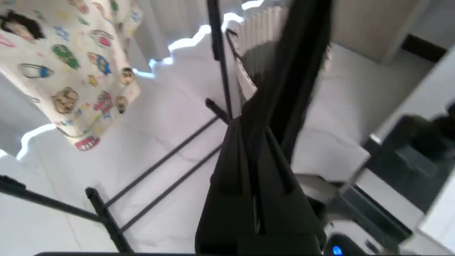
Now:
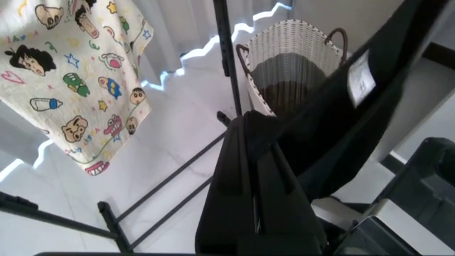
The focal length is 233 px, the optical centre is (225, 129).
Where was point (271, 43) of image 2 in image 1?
[259, 29]
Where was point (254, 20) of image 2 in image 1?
[244, 9]
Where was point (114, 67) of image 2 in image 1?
[103, 45]
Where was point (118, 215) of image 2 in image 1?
[106, 200]
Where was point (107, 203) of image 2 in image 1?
[95, 189]
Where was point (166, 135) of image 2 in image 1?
[155, 122]
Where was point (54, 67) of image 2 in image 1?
[43, 36]
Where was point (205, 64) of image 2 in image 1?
[194, 53]
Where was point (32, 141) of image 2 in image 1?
[14, 132]
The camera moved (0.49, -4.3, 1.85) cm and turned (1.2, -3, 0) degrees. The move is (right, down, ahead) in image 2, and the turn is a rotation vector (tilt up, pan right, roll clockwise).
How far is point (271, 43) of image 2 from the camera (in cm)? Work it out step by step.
Same point in image 1: (259, 29)
Lens distortion: small
With the camera's turn undone = (259, 29) rotated by (-1.2, 3, 0) degrees = (271, 34)
Shift in y = 34 − 43 = -9 px, too small to triangulate
Depth by eye ≈ 98.8 cm
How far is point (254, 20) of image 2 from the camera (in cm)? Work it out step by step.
Same point in image 1: (244, 9)
Lens distortion: small
With the camera's turn undone = (244, 9) rotated by (-1.2, 3, 0) degrees = (256, 14)
Shift in y = 14 − 20 = -6 px, too small to triangulate
Depth by eye ≈ 168.8 cm
